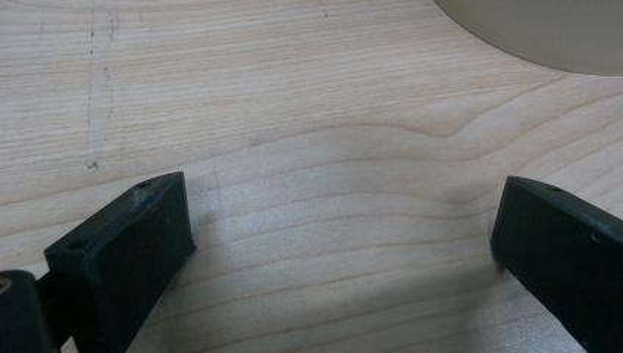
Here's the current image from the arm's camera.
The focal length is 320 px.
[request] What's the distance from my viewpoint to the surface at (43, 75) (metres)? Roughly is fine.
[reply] 0.13 m
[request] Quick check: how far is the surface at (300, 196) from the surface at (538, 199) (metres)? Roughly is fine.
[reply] 0.06 m
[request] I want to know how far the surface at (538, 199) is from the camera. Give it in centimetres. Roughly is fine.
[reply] 7 cm
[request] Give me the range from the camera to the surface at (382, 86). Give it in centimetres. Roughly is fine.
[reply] 12 cm
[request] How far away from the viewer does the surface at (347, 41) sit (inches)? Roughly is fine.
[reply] 5 in
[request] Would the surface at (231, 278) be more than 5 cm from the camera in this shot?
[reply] yes
